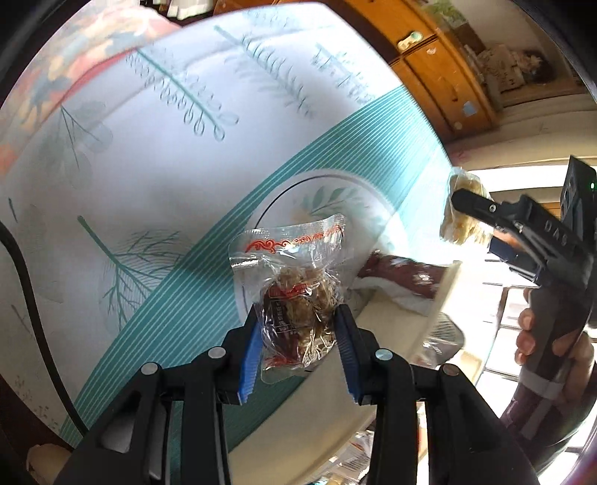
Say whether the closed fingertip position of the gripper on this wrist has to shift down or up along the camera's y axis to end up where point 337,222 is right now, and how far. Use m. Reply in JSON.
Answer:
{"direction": "up", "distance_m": 0.054}

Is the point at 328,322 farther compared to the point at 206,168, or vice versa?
the point at 206,168

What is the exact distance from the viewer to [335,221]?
5.57 inches

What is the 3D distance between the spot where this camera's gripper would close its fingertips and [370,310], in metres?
0.113

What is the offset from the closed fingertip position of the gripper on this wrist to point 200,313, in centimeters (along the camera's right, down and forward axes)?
(-7.0, 0.8, 2.2)

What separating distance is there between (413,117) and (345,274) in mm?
270

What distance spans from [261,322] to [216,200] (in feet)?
0.316

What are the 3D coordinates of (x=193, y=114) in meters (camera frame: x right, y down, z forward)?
(-0.081, -0.110, 0.144)

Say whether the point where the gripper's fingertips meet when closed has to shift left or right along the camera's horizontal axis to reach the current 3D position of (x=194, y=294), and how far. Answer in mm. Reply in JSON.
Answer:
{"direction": "left", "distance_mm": 73}

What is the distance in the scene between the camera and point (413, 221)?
26.1cm

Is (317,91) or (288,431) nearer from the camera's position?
(288,431)

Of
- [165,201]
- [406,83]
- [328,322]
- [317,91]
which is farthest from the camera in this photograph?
[406,83]

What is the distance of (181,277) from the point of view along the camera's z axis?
0.146 m

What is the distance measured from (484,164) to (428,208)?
382mm

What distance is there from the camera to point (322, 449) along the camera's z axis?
0.120 m

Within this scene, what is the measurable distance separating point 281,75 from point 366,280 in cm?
21.8

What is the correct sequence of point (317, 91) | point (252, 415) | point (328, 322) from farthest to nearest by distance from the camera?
point (317, 91), point (252, 415), point (328, 322)

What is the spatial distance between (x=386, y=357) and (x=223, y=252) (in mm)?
128

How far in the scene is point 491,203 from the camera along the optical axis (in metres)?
0.128

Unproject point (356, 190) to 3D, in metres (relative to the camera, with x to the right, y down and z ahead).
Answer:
(0.059, -0.063, 0.216)

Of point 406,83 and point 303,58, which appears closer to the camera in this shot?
point 303,58

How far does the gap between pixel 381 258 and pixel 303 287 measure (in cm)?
13.0

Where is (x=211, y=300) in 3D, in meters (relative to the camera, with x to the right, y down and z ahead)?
(-0.062, 0.034, 0.156)

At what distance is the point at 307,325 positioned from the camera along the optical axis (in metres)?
0.110

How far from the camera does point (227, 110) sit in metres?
0.156

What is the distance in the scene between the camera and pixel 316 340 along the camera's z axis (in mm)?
110

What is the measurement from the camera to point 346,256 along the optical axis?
21.0 centimetres
